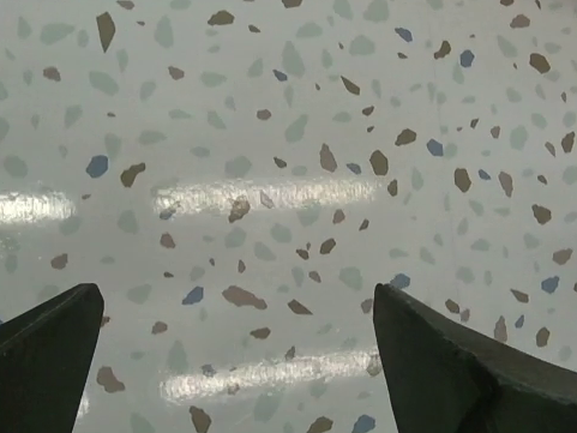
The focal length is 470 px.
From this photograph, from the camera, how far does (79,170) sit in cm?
28.7

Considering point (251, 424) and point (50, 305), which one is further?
point (251, 424)

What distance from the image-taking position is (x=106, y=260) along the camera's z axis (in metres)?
0.29

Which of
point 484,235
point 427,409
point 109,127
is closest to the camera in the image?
point 427,409

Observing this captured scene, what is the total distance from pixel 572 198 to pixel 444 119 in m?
0.13

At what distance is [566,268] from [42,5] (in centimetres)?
43.5

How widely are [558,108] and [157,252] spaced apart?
34.7 cm

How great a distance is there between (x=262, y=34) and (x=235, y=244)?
15.0cm

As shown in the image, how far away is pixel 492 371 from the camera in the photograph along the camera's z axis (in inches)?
3.22

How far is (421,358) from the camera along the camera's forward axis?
0.11m

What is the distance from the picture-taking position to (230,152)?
31.7cm

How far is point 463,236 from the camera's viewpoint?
36.4 centimetres

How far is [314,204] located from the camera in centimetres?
33.2

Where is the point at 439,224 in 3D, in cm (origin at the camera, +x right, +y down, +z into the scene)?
(11.3, 0.6, 35.9)

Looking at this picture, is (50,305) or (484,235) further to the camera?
(484,235)

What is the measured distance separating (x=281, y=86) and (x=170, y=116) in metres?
0.08

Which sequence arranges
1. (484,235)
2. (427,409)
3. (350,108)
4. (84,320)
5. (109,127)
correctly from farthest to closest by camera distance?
(484,235) → (350,108) → (109,127) → (84,320) → (427,409)

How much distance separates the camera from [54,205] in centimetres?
28.1

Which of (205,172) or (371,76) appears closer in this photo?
(205,172)

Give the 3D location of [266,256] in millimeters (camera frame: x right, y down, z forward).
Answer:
(-15, 27, 318)

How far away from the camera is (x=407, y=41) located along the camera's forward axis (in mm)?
366

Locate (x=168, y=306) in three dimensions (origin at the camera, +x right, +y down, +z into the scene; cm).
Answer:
(-7.7, 5.8, 29.6)

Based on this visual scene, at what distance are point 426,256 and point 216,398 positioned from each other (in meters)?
0.18
